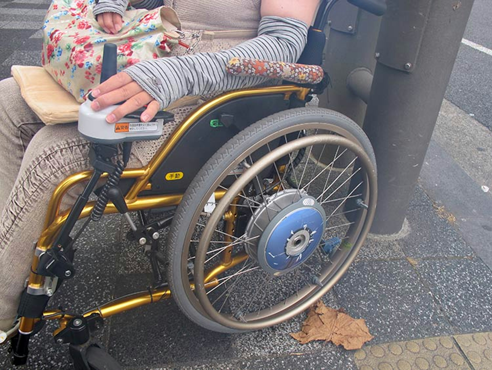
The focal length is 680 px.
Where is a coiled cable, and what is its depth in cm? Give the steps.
Position in the image: (104, 190)
Edges: (92, 220), (122, 162)
Size in the image = sqrt((122 - 92)^2 + (220 - 162)^2) = 65 px
Real size ≈ 14.8 cm
Distance from the camera = focal length * real size / size in the image = 680 * 14.8 / 65 = 154.8 cm
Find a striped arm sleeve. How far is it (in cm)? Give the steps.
Position in the image: (214, 64)
Edges: (143, 88), (306, 35)
Size in the image = sqrt((306 - 143)^2 + (88 - 35)^2) = 171 px
Real size ≈ 40.2 cm
Distance from the camera = focal length * real size / size in the image = 680 * 40.2 / 171 = 159.9 cm
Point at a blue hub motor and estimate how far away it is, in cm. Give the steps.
Position in the image: (285, 230)
Edges: (260, 266), (310, 197)
Size in the image = sqrt((310 - 260)^2 + (266 - 197)^2) = 85 px
Real size ≈ 22.4 cm
Distance from the camera = focal length * real size / size in the image = 680 * 22.4 / 85 = 179.2 cm
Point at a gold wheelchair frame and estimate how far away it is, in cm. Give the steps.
Position in the image: (137, 205)
Edges: (18, 328), (289, 85)
Size in the image = sqrt((289 - 18)^2 + (328 - 85)^2) = 364 px
Real size ≈ 87.0 cm
Distance from the camera = focal length * real size / size in the image = 680 * 87.0 / 364 = 162.5 cm
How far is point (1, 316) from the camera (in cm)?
161.0
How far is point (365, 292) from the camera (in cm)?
219.7
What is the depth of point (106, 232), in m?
2.389
